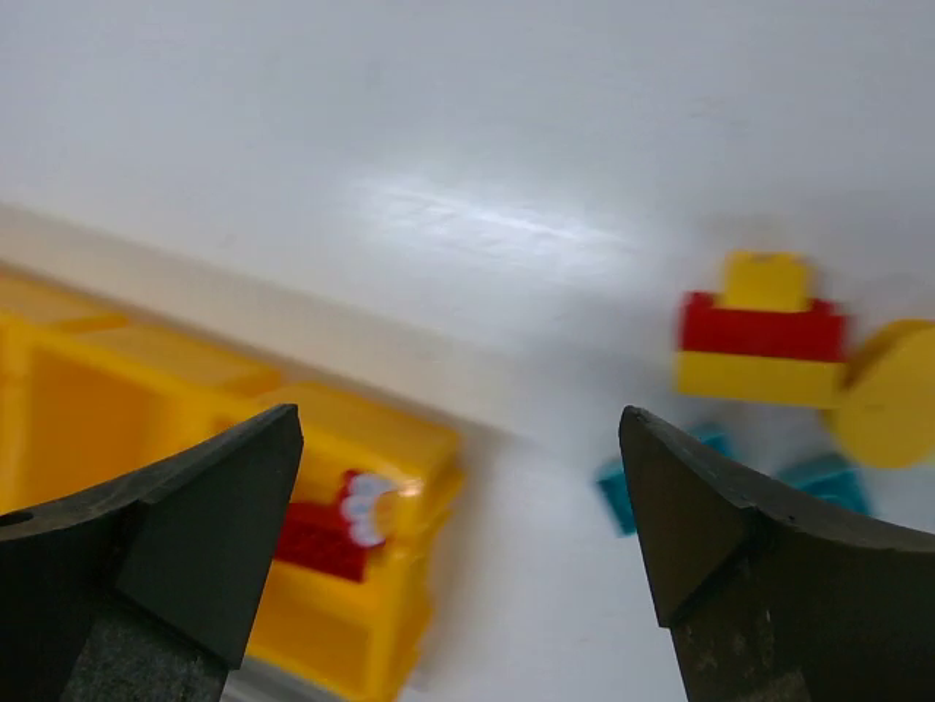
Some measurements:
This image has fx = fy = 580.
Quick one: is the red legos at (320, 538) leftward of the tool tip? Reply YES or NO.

YES

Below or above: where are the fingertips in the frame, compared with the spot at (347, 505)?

above

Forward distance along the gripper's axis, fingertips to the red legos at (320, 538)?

4.5 centimetres

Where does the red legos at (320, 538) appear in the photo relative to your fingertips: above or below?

below

